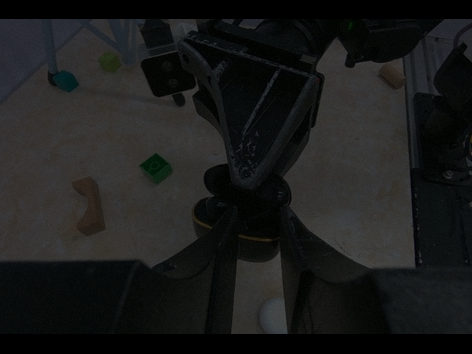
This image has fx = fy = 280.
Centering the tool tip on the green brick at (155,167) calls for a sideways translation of 153 mm left.
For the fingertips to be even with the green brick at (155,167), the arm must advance 197 mm.
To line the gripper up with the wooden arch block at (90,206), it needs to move 220 mm left.
